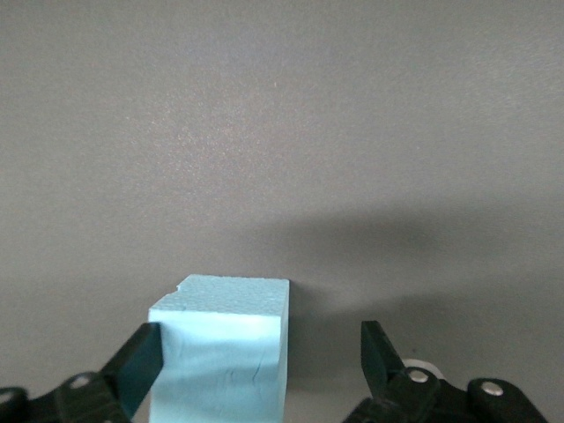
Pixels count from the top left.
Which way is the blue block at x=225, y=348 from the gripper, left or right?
Left
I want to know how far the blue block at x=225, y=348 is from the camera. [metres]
0.145 metres
